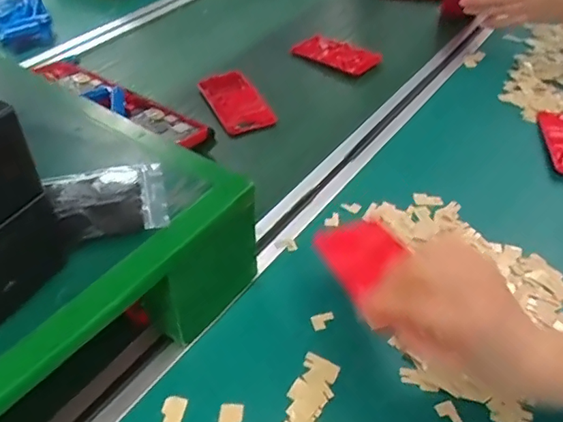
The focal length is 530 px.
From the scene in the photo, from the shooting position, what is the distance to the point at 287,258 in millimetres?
481

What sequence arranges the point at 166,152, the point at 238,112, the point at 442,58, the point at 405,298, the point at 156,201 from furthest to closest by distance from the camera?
the point at 442,58 > the point at 238,112 > the point at 166,152 > the point at 156,201 > the point at 405,298

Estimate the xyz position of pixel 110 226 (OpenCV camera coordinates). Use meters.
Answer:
(-0.112, 0.010, 0.348)

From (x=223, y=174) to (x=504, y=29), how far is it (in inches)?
23.26

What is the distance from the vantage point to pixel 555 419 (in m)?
0.36

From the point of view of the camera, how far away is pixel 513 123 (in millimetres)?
649

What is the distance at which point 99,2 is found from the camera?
0.89m

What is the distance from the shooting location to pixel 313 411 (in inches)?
14.66

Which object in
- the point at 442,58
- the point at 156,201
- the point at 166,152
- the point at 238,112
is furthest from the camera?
the point at 442,58

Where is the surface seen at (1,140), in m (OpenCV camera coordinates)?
(-0.143, -0.036, 0.272)

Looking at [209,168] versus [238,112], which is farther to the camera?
[238,112]

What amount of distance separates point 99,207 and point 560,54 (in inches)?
27.58

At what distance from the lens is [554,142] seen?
588mm

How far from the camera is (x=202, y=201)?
368mm

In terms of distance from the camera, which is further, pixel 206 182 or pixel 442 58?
pixel 442 58

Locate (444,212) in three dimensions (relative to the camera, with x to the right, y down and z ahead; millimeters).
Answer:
(159, 2, 518)

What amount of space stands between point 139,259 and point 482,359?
22.0cm

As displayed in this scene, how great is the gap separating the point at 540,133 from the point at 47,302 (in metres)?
0.55

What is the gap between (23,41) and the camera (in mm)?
741

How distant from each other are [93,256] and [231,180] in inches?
4.38

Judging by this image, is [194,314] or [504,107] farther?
[504,107]

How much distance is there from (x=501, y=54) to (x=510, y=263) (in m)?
0.39

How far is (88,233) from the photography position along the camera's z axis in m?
0.34
